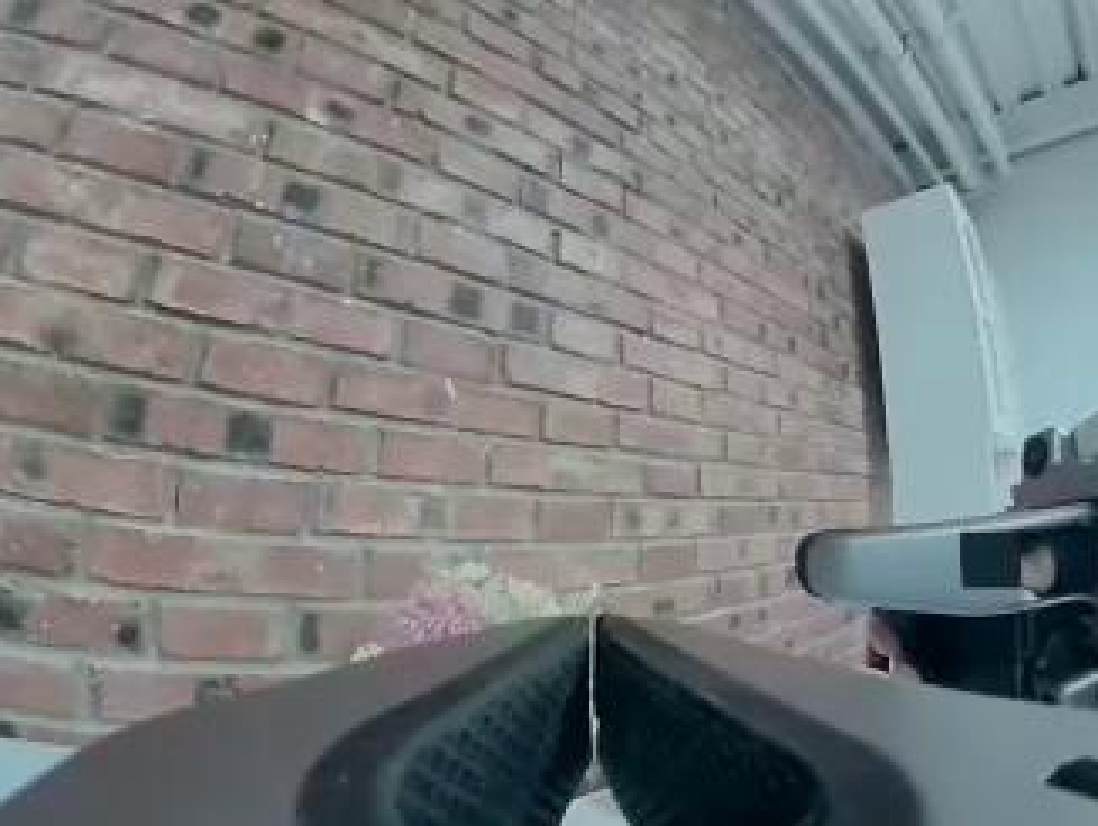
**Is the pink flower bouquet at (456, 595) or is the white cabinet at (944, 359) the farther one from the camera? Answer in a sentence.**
In terms of distance to the camera, between the pink flower bouquet at (456, 595) and the white cabinet at (944, 359) the larger belongs to the white cabinet.

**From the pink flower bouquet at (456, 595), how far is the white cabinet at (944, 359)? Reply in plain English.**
Straight-line distance, the pink flower bouquet at (456, 595) to the white cabinet at (944, 359): 51 inches.

